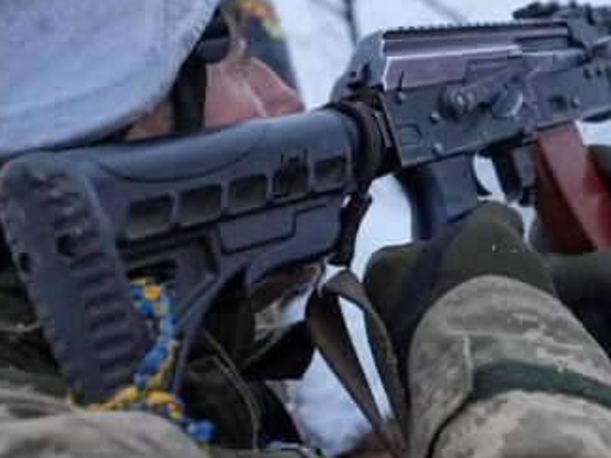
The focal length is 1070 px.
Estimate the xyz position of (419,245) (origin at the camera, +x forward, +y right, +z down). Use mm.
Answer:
(1388, 148, 22)

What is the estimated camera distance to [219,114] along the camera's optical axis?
3.90ft

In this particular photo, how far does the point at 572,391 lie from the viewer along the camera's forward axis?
1.07 meters

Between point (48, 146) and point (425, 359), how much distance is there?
462 millimetres

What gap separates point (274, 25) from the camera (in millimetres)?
3422

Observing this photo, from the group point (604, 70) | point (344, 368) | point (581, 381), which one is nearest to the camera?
point (581, 381)

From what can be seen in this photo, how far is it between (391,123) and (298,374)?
14.4 inches

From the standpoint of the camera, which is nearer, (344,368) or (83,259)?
(83,259)

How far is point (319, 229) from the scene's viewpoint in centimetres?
122

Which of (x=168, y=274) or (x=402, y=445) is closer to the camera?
(x=168, y=274)

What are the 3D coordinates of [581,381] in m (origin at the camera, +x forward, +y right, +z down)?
(1.09, 0.28, 0.16)

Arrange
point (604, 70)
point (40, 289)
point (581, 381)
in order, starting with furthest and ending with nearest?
point (604, 70) → point (581, 381) → point (40, 289)

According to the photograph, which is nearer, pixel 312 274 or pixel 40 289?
pixel 40 289

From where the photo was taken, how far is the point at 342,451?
2722 millimetres

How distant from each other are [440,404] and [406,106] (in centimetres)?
56

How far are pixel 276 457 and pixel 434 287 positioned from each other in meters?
0.28

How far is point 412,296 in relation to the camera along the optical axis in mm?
1298

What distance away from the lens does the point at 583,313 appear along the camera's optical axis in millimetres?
1810

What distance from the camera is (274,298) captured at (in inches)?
50.5

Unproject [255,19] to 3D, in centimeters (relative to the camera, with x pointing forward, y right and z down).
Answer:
(333, -15, -65)

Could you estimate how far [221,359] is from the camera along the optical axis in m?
1.16

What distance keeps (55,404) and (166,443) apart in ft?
0.38

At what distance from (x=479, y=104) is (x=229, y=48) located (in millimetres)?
631
